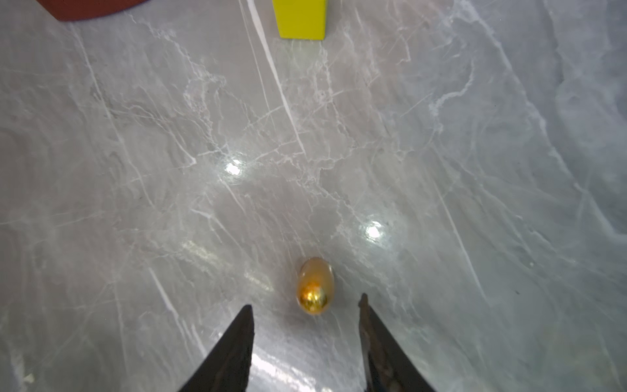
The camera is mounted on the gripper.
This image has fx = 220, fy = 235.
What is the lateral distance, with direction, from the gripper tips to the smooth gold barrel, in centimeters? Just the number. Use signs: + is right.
+0.4
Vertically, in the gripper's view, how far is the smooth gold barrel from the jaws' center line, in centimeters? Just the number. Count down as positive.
-1.3
